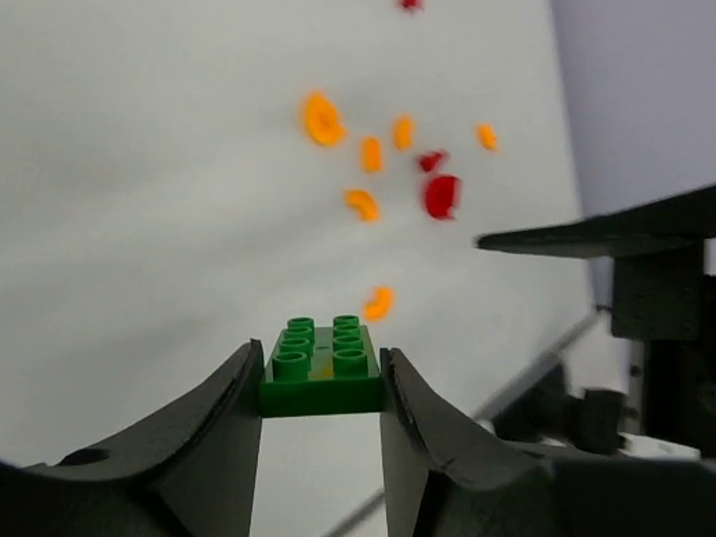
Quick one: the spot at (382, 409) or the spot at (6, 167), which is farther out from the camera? spot at (6, 167)
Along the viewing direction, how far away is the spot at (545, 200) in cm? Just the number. 79
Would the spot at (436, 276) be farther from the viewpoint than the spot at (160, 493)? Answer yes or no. Yes
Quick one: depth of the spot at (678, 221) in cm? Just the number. 21
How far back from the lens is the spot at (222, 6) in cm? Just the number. 44
